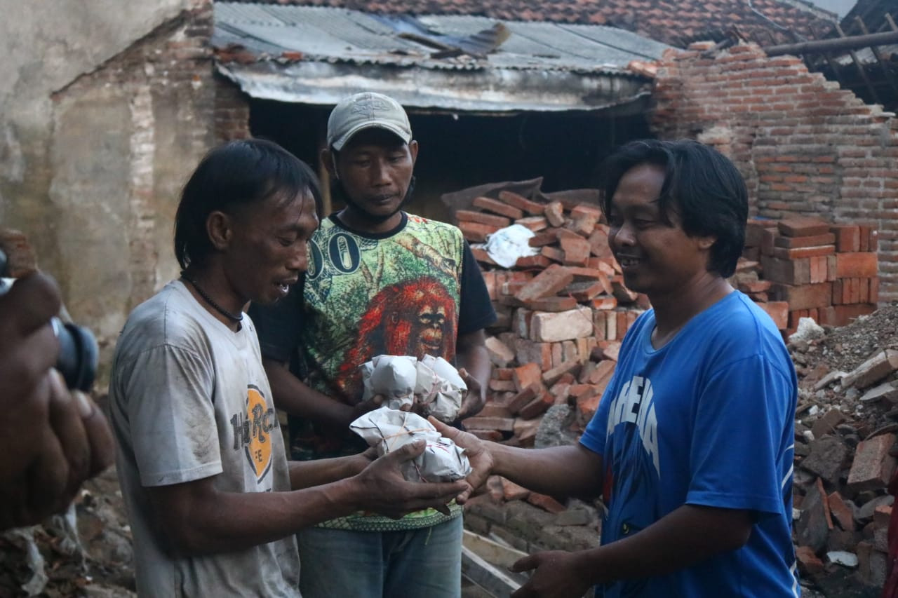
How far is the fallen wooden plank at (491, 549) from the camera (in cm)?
562.9
